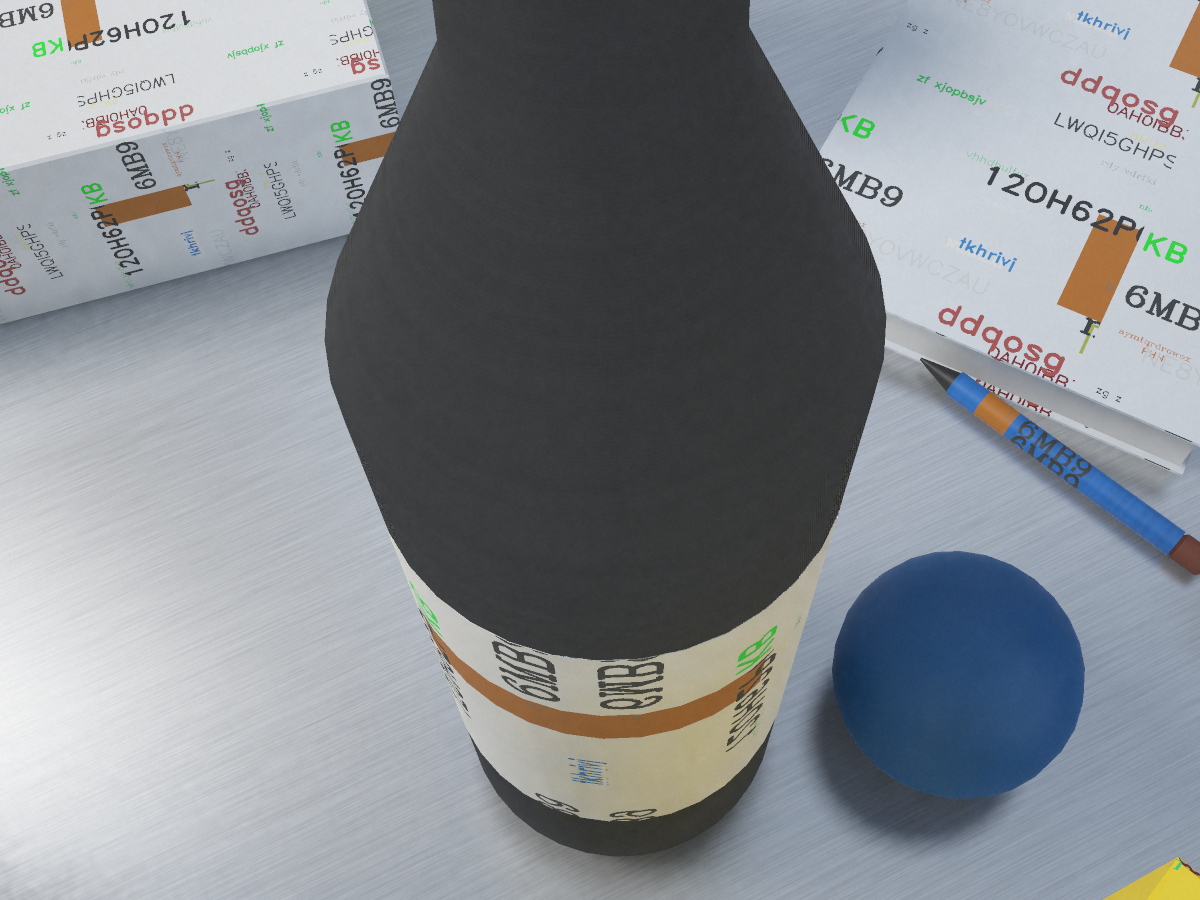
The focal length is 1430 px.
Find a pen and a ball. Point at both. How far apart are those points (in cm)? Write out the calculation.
Pen: pixel (1069, 466), depth ≈ 37.9 cm
Ball: pixel (958, 675), depth ≈ 30.5 cm
Difference across the image ≈ 6.5 cm
Depth difference = 37.9 − 30.5 = 7.4 cm
Total distance = √(difference across the image² + depth difference²) = √(6.5² + 7.4²) = 9.8 cm
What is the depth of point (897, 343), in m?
0.40
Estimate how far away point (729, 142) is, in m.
0.15
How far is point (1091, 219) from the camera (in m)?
0.40
